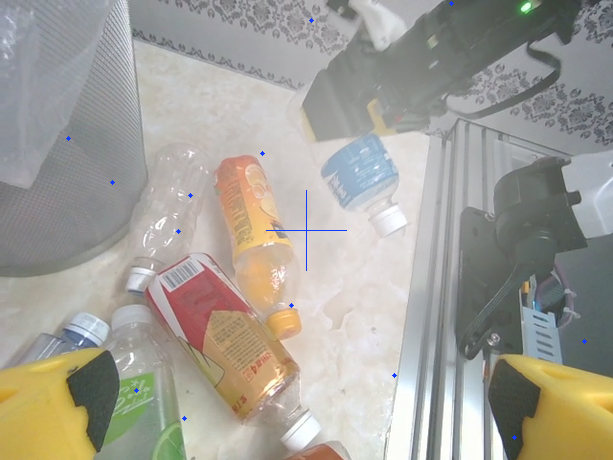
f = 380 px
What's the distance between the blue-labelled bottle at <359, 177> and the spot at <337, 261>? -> In the real scene, the blue-labelled bottle at <359, 177> and the spot at <337, 261> are separated by 13.5 cm, point to point.
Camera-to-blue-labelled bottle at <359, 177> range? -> In this image, the depth of the blue-labelled bottle at <359, 177> is roughly 32.6 cm.
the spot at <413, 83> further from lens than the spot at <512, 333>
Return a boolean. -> false
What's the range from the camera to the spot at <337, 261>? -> Measured from the camera, the spot at <337, 261> is 43.4 cm away.
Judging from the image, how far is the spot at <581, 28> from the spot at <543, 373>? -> The distance of the spot at <581, 28> from the spot at <543, 373> is about 61.7 cm.
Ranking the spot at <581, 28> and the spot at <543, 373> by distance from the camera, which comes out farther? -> Out of the spot at <581, 28> and the spot at <543, 373>, the one further from the camera is the spot at <581, 28>.
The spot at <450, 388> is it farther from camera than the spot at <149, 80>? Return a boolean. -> false
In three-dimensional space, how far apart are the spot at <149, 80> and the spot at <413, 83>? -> The spot at <149, 80> and the spot at <413, 83> sit about 44.9 cm from each other.
